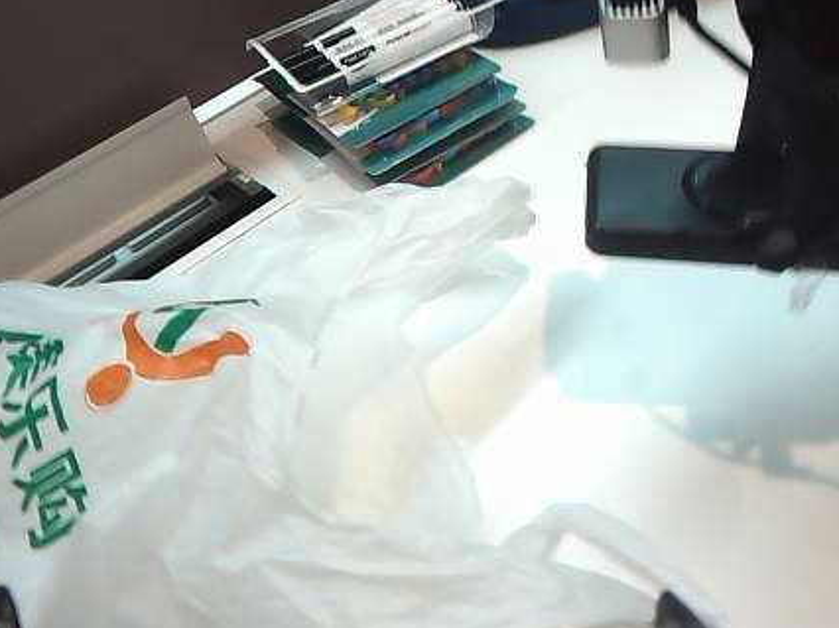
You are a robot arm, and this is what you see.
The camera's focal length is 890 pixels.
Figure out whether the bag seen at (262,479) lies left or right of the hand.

That's left.

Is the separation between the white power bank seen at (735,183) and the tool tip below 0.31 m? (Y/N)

No white power bank in view, so I can't say.

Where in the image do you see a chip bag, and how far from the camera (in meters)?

No chip bag in view, so I can't say.

